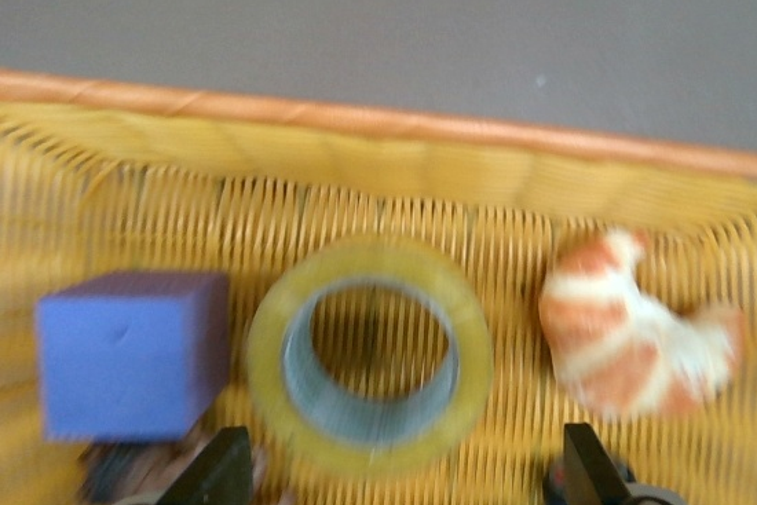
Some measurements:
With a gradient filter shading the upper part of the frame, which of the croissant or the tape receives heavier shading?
the croissant
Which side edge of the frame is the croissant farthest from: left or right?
left
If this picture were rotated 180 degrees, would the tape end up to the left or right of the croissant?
right
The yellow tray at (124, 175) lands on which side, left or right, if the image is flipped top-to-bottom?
left
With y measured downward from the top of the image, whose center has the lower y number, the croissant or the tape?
the croissant
